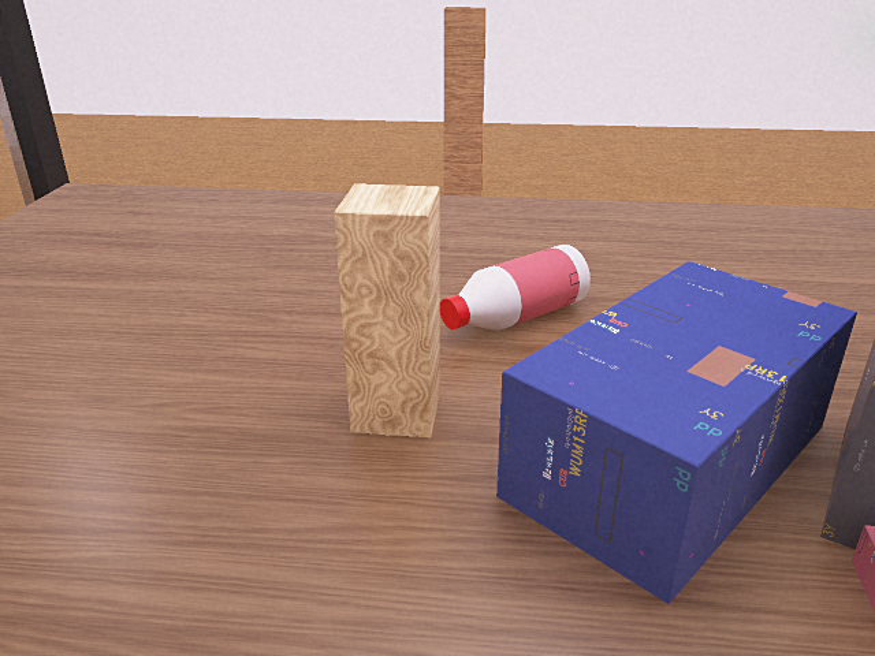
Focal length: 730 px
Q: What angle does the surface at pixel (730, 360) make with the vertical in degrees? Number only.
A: 90
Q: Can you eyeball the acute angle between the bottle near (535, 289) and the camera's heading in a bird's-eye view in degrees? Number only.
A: 55
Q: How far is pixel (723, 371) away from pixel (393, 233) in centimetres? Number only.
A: 22.6
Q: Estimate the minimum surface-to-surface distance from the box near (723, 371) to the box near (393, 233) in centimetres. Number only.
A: 7.8
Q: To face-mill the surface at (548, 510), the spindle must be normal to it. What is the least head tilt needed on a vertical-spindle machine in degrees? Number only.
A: 90
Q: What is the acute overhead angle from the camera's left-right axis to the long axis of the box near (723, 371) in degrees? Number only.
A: 46
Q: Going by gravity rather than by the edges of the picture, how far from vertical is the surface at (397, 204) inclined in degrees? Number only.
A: 90
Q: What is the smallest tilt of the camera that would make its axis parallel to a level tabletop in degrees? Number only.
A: 29
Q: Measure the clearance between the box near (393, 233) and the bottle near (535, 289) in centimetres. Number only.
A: 7.6
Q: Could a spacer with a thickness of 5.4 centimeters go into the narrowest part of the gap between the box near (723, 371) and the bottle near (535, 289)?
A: Yep
